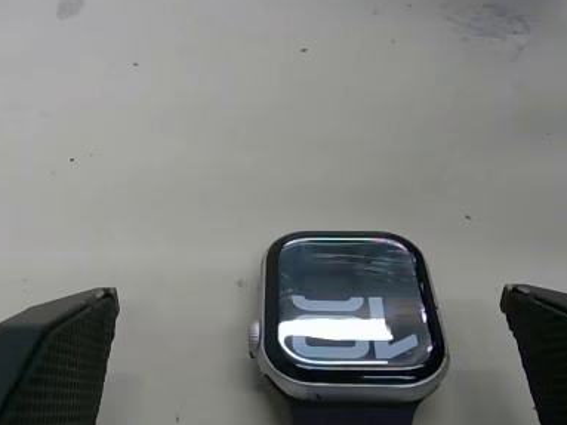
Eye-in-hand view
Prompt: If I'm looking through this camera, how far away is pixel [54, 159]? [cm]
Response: Around 15.6 centimeters.

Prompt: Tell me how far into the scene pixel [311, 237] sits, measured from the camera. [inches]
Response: Around 4.8 inches.

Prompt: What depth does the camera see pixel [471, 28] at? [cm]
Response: Around 19.5 centimeters.

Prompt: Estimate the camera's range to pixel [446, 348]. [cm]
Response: Around 10.6 centimeters.

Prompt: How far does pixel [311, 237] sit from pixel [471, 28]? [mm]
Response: Around 111 millimeters.

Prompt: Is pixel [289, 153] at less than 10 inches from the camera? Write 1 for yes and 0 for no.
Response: 1

